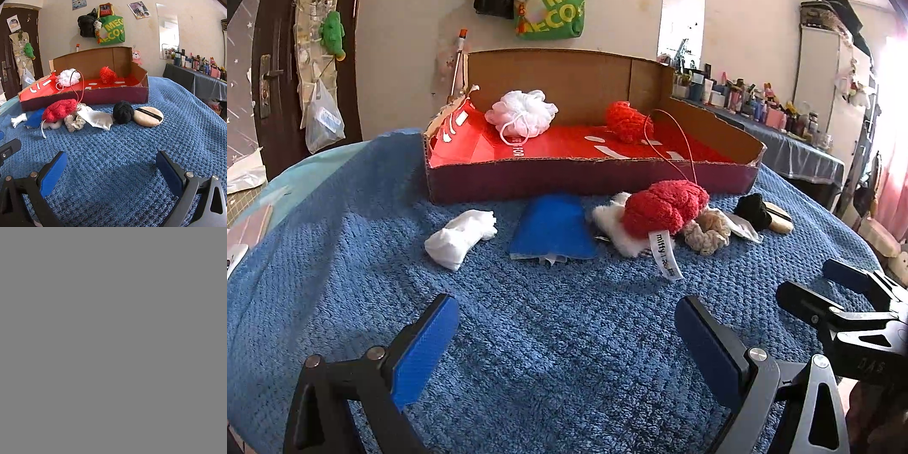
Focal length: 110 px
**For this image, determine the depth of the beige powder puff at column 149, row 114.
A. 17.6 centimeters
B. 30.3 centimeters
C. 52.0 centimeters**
A

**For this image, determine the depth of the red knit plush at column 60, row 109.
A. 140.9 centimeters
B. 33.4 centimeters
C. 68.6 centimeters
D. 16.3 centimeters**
D

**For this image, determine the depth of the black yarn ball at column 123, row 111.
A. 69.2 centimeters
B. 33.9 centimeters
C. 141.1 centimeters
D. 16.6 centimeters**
D

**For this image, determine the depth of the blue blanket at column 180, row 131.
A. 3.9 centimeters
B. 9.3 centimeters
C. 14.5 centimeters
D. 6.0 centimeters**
C

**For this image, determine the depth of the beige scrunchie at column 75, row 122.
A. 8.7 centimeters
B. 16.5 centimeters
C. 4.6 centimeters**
B

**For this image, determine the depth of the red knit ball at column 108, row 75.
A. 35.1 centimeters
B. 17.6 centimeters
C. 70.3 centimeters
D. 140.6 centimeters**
A

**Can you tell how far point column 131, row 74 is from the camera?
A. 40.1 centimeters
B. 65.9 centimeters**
A

